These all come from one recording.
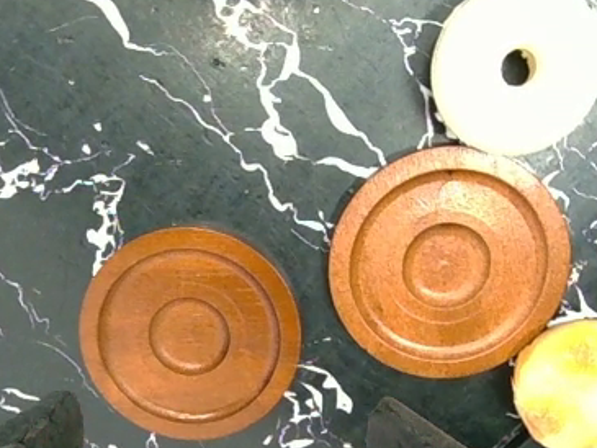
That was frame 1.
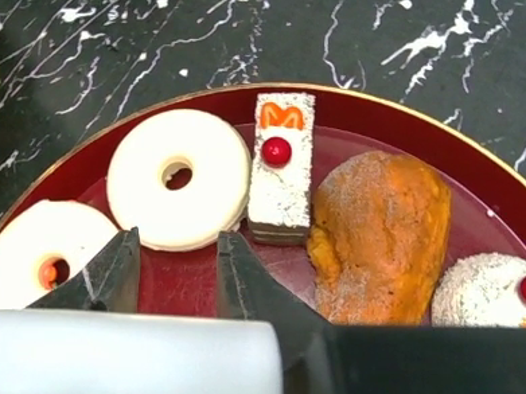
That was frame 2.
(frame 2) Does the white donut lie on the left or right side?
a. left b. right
a
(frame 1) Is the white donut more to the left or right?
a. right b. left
a
